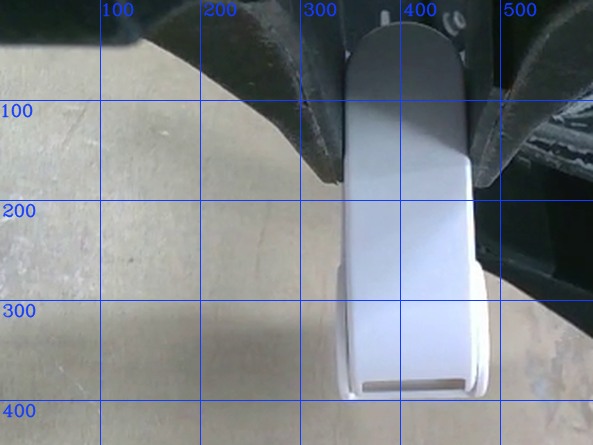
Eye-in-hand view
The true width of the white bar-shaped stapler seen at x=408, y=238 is 2.2 cm.
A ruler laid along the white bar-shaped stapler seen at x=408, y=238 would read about 6.7 cm.
